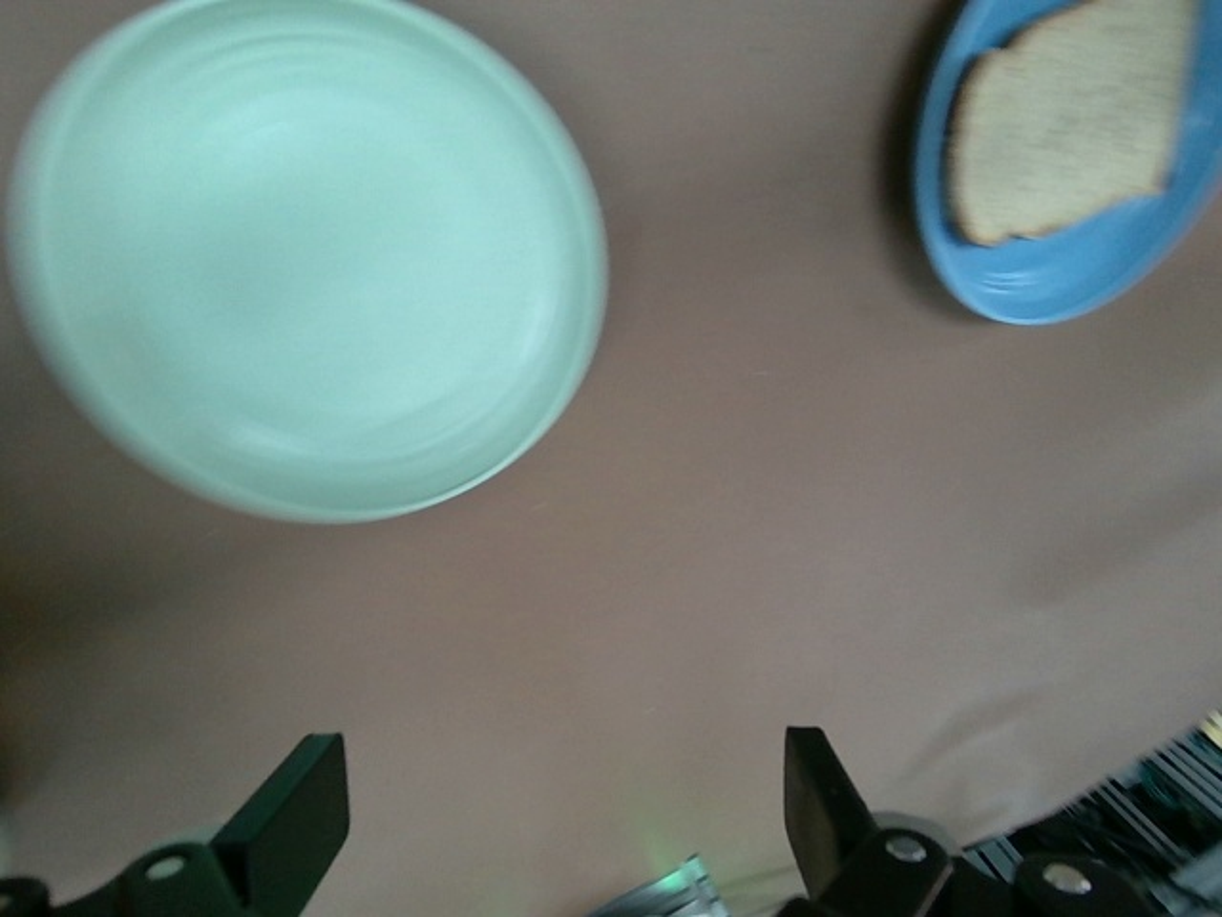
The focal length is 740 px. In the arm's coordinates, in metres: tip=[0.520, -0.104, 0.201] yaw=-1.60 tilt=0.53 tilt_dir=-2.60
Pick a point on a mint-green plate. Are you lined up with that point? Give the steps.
Mint-green plate: pixel (308, 247)
Where the gripper would land: (455, 391)
Error right in the image: about -0.048 m
Error up in the image: about 0.069 m
Image right, in the arm's axes = (cos(yaw), sin(yaw)) = (cos(-1.60), sin(-1.60)) = (-0.029, -1.000)
Image up, in the arm's axes = (-sin(yaw), cos(yaw)) = (1.000, -0.029)
Move = error right * image right + error up * image up = -0.048 * (-0.029, -1.000) + 0.069 * (1.000, -0.029) = (0.070, 0.046) m
Target = tip + move = (0.520, -0.104) + (0.070, 0.046) = (0.590, -0.058) m
Length of the move = sqrt(0.070^2 + 0.046^2) = 0.084 m
Lined up (within 0.02 m)? 0.084 >= 0.02, so no
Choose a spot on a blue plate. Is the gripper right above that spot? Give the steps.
Blue plate: pixel (1024, 281)
Where the gripper would land: (455, 391)
Error right in the image: about 0.316 m
Error up in the image: about 0.017 m
Image right, in the arm's axes = (cos(yaw), sin(yaw)) = (cos(-1.60), sin(-1.60)) = (-0.029, -1.000)
Image up, in the arm's axes = (-sin(yaw), cos(yaw)) = (1.000, -0.029)
Move = error right * image right + error up * image up = 0.316 * (-0.029, -1.000) + 0.017 * (1.000, -0.029) = (0.008, -0.316) m
Target = tip + move = (0.520, -0.104) + (0.008, -0.316) = (0.528, -0.420) m
Length of the move = sqrt(0.008^2 + (-0.316)^2) = 0.316 m
Lined up (within 0.02 m)? 0.316 >= 0.02, so no
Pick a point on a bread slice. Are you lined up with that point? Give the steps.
Bread slice: pixel (1066, 113)
Where the gripper would land: (455, 391)
Error right in the image: about 0.308 m
Error up in the image: about 0.103 m
Image right, in the arm's axes = (cos(yaw), sin(yaw)) = (cos(-1.60), sin(-1.60)) = (-0.029, -1.000)
Image up, in the arm's axes = (-sin(yaw), cos(yaw)) = (1.000, -0.029)
Move = error right * image right + error up * image up = 0.308 * (-0.029, -1.000) + 0.103 * (1.000, -0.029) = (0.094, -0.311) m
Target = tip + move = (0.520, -0.104) + (0.094, -0.311) = (0.614, -0.415) m
Length of the move = sqrt(0.094^2 + (-0.311)^2) = 0.325 m
Lined up (within 0.02 m)? 0.325 >= 0.02, so no
